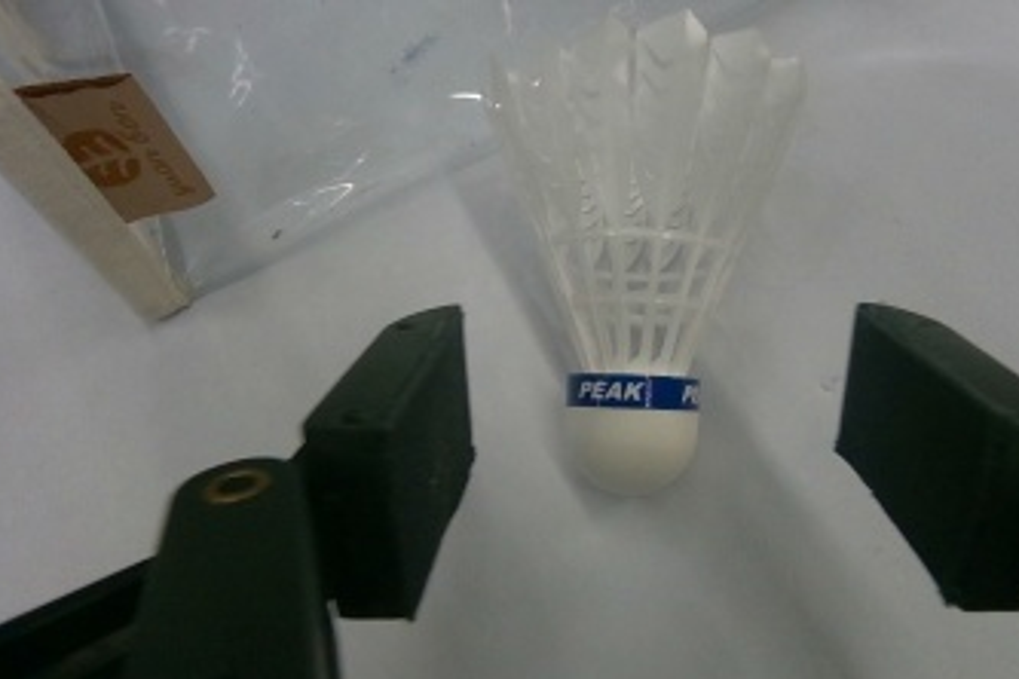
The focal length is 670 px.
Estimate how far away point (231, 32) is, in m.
0.186
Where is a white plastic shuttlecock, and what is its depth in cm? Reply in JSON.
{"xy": [641, 123], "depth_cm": 9.5}
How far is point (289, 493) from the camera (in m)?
0.067
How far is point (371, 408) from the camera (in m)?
0.072
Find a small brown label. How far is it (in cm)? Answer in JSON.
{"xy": [99, 114], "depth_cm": 11.6}
